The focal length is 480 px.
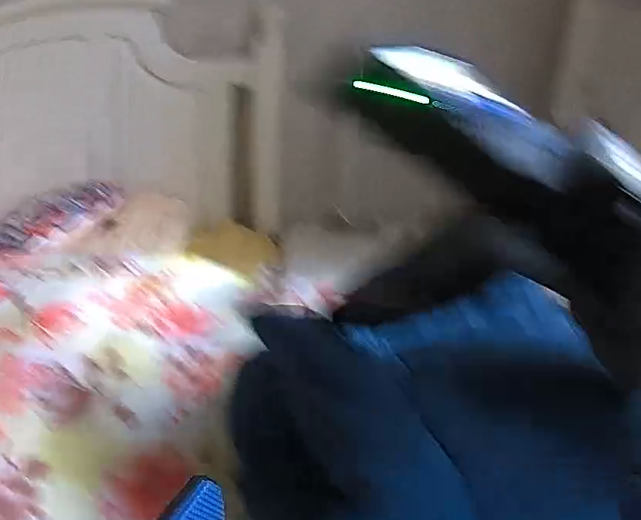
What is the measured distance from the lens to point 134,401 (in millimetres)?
358

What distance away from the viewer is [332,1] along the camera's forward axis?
3.528ft

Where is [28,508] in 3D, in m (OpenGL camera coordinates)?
(-0.195, -0.139, -0.230)

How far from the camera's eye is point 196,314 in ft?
1.64

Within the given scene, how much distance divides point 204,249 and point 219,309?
586 millimetres

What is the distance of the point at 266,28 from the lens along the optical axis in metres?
1.06

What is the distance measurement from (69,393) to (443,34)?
115.7 centimetres

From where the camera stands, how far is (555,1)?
106.9 cm

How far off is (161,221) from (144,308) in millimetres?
637

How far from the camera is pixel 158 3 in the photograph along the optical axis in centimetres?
102.9

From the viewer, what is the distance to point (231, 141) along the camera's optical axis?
3.846 ft

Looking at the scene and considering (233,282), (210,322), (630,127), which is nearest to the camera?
(210,322)

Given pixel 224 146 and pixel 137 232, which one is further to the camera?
pixel 224 146

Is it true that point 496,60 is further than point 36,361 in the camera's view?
Yes

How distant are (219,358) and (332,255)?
0.63 meters

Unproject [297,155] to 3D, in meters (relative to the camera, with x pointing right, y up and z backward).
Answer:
(-0.066, 0.268, -1.213)

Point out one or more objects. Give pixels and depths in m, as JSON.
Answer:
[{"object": "white headboard", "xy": [57, 96], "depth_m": 1.076}]

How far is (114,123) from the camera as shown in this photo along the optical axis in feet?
3.68
